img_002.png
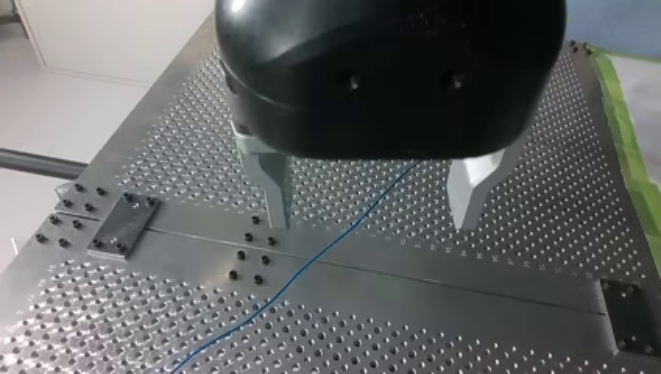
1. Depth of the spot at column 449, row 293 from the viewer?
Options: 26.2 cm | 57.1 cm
57.1 cm
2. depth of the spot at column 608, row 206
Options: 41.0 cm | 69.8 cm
69.8 cm
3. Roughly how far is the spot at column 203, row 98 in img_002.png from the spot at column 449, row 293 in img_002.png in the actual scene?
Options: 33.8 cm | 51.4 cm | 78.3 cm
51.4 cm
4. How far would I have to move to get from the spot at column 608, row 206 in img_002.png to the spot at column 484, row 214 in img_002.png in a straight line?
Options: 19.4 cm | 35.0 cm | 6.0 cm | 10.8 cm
19.4 cm
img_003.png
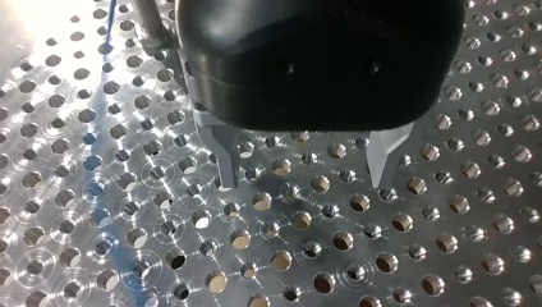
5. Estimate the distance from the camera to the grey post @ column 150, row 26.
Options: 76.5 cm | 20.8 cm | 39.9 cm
20.8 cm
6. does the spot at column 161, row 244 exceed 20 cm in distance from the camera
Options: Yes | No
No
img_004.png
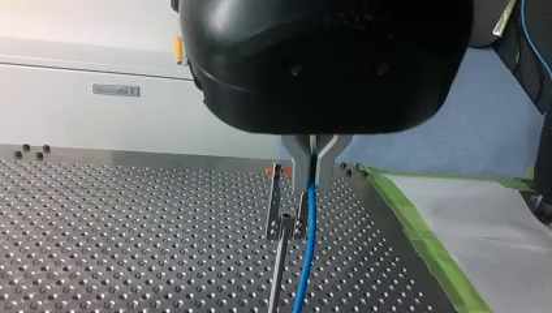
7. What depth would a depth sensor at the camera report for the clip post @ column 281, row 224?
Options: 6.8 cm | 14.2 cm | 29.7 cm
29.7 cm
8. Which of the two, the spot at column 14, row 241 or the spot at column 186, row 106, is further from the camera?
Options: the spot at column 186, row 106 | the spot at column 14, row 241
the spot at column 186, row 106
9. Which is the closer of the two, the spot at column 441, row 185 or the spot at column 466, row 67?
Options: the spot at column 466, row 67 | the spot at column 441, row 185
the spot at column 441, row 185
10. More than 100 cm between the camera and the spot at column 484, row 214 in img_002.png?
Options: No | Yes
No
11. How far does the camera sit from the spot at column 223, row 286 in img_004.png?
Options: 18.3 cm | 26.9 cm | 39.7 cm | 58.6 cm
39.7 cm
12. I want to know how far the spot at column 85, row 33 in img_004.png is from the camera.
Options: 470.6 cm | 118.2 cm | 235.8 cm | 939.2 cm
118.2 cm
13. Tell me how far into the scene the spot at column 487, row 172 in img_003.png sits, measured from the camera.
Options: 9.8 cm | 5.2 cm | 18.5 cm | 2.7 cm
18.5 cm
